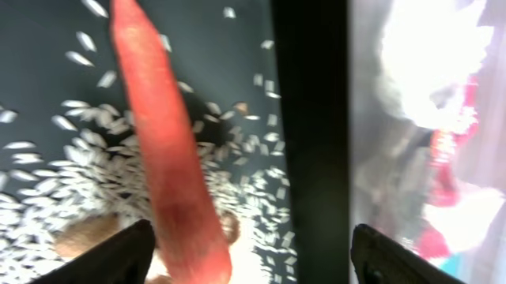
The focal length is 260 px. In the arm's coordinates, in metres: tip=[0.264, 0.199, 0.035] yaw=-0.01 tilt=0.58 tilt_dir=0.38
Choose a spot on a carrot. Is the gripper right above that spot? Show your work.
Carrot: at (190, 237)
Where the gripper would land: (207, 191)
Offset right in the image ≈ -0.017 m
Offset up in the image ≈ -0.007 m
Image right, in the arm's axes = (cos(yaw), sin(yaw)) = (cos(-0.01), sin(-0.01)) = (1.000, -0.010)
Image up, in the arm's axes = (-sin(yaw), cos(yaw)) = (0.010, 1.000)
Move = offset right × image right + offset up × image up = -0.017 × (1.000, -0.010) + (-0.007) × (0.010, 1.000) = (-0.017, -0.007) m
Goal = tip + move = (0.264, 0.199) + (-0.017, -0.007) = (0.247, 0.192) m
Distance to move = √((-0.017)² + (-0.007)²) = 0.018 m
Lined up (within 0.02 m)? 0.018 < 0.02, so yes
